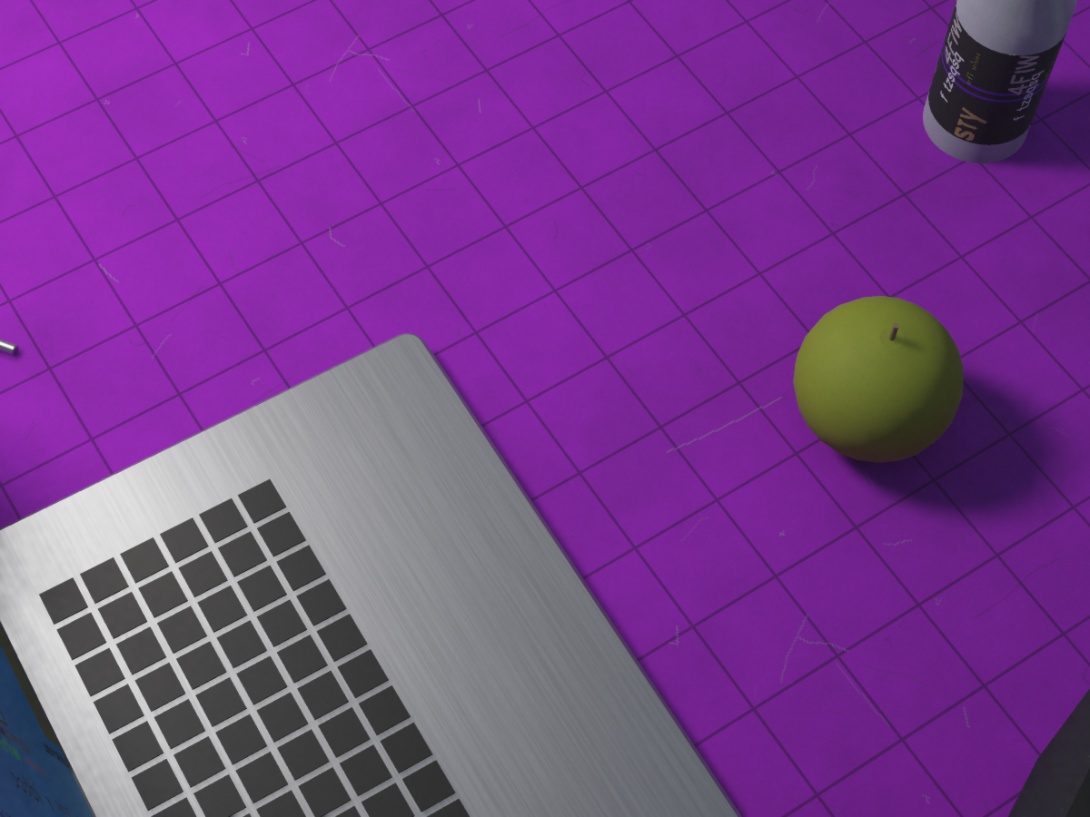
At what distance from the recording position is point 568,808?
0.746m

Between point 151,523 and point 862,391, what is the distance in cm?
31.7

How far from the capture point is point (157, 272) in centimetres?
88.8

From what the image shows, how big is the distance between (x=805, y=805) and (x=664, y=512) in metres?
0.146

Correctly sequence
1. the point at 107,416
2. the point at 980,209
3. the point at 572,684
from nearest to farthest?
the point at 572,684, the point at 107,416, the point at 980,209

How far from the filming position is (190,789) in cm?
74.7

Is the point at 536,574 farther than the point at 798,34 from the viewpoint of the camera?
No

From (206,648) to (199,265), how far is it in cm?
20.8

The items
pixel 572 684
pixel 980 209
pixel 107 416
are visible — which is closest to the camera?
pixel 572 684

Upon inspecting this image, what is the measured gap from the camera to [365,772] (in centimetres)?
75.1

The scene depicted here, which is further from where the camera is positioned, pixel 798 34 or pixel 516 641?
pixel 798 34

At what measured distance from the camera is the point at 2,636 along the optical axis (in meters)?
0.764

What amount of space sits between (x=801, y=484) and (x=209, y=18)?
0.404 meters

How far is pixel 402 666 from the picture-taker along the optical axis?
0.775 m

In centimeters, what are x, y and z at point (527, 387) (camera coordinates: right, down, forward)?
(-0.8, -1.0, 85.9)

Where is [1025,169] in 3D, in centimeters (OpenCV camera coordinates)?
(24.4, -12.1, 92.8)

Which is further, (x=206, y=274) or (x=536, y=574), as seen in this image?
(x=206, y=274)

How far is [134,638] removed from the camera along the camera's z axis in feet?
2.555

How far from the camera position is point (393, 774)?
29.59 inches

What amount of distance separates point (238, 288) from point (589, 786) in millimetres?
302

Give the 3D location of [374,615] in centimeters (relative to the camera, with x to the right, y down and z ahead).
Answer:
(-7.3, 8.9, 78.7)

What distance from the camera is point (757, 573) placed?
813mm

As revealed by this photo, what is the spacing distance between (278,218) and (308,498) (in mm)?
165
